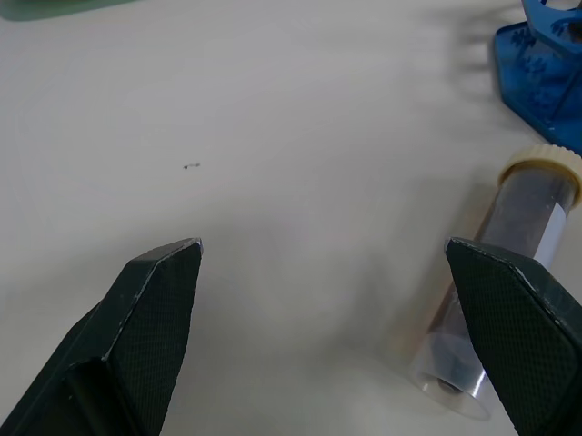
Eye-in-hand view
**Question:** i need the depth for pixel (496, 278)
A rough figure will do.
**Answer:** Approximately 3 inches.

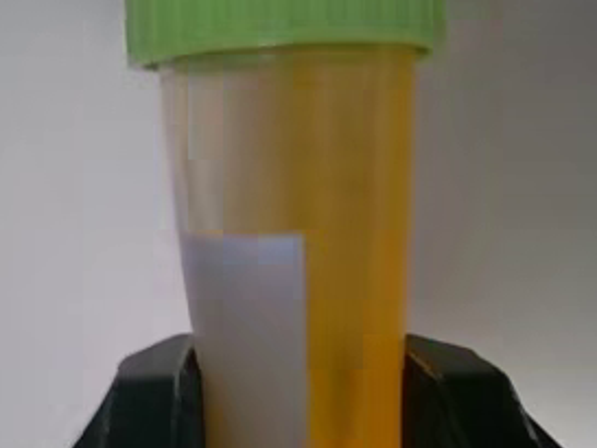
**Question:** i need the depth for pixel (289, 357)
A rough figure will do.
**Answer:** Approximately 3 inches.

